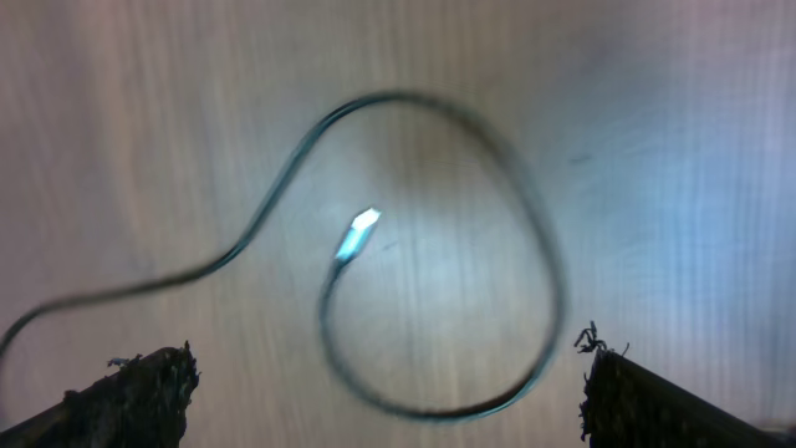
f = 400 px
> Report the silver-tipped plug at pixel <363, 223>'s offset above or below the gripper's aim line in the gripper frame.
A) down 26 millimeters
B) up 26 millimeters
A
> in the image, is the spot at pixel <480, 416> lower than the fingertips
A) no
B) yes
B
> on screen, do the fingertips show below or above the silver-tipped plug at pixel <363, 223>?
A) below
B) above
A
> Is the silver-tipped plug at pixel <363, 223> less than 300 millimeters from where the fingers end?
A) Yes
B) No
A
